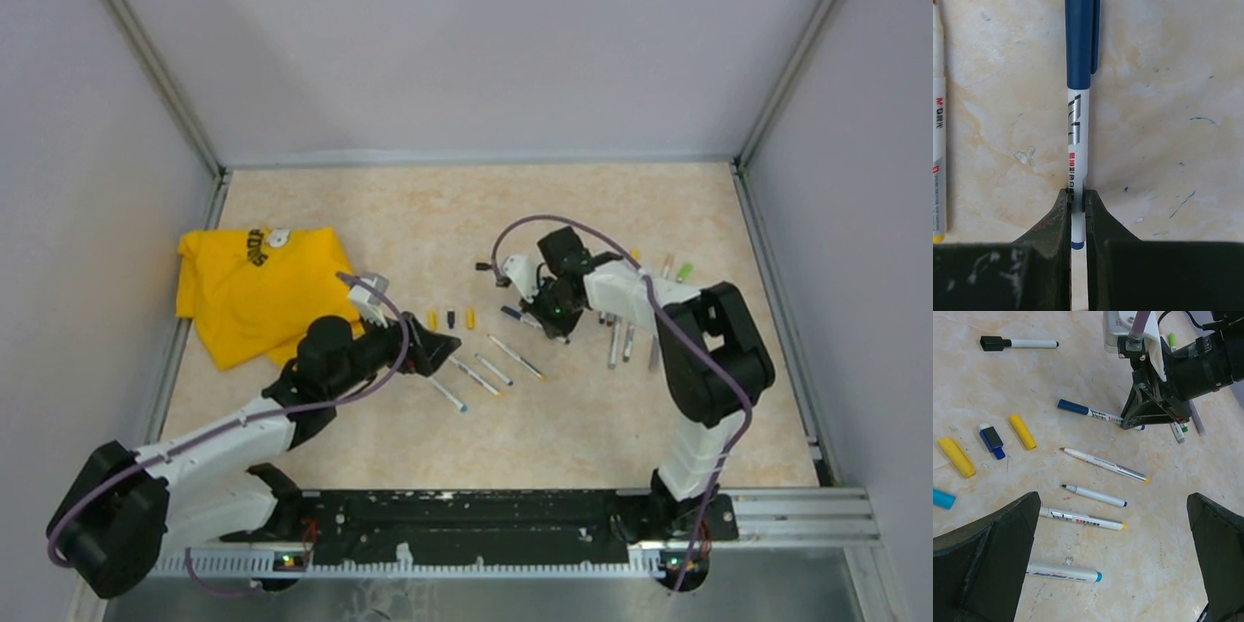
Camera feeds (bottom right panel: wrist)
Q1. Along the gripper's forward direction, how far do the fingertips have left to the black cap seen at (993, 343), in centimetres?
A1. 21.6 centimetres

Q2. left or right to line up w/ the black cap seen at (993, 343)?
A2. left

